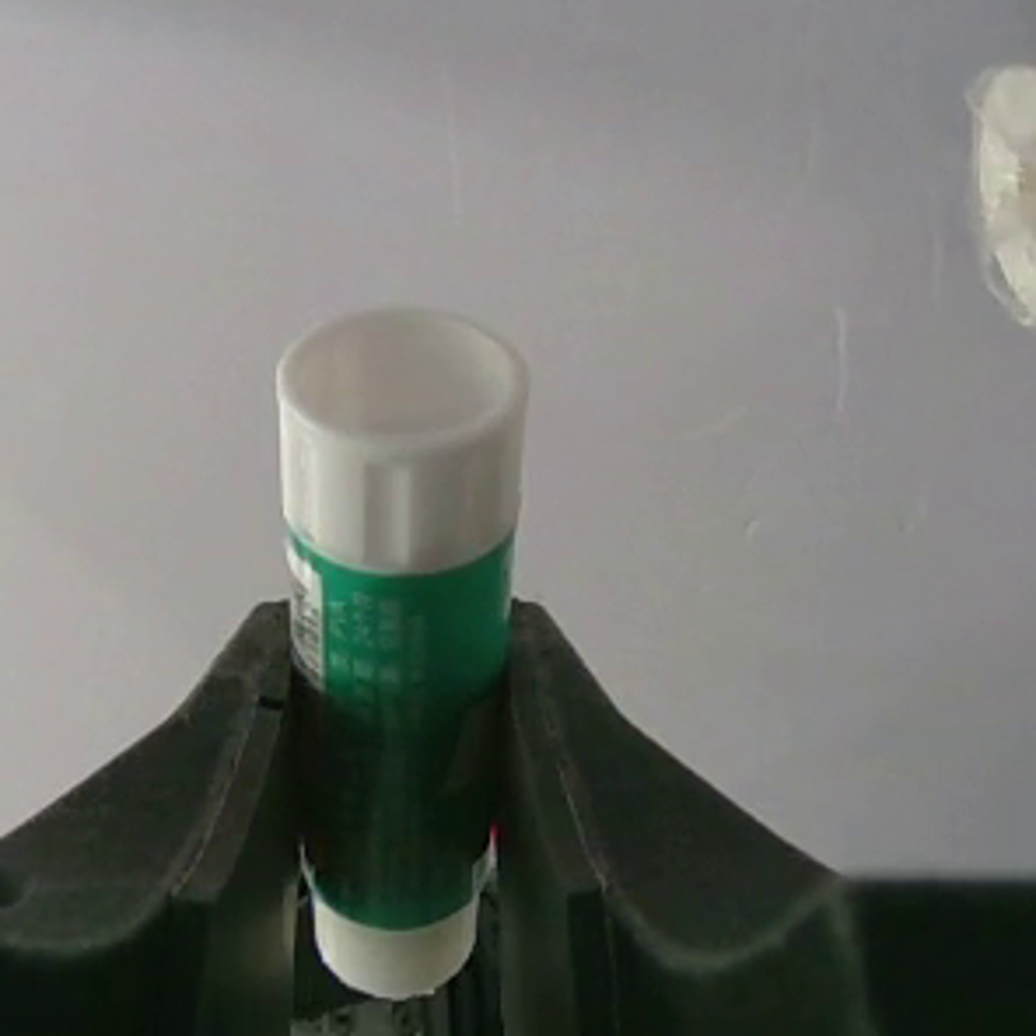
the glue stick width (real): 1.8 centimeters
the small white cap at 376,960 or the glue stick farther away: the small white cap
